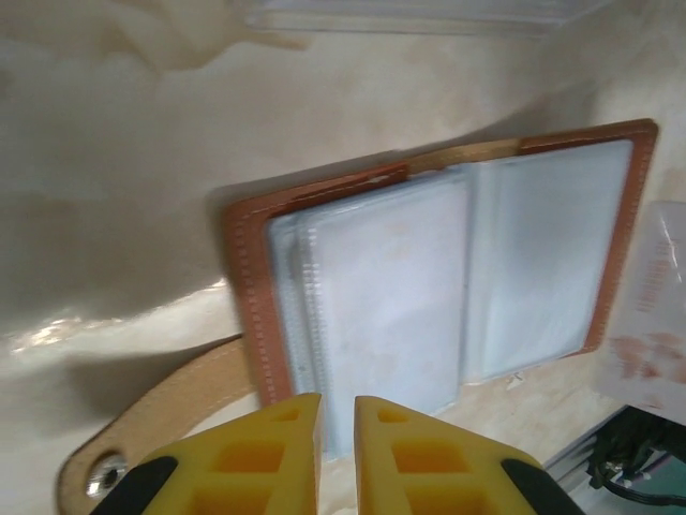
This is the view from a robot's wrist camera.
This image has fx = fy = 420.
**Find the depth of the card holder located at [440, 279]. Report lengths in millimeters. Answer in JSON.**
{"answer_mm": 142}

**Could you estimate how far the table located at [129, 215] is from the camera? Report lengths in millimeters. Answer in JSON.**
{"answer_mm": 96}

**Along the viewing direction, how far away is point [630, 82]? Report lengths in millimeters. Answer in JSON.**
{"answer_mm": 171}

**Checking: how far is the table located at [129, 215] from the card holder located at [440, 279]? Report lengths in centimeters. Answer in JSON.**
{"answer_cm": 9.5}

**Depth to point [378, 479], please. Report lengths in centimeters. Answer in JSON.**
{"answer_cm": 5.9}

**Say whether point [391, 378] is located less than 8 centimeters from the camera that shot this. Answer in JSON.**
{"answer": false}

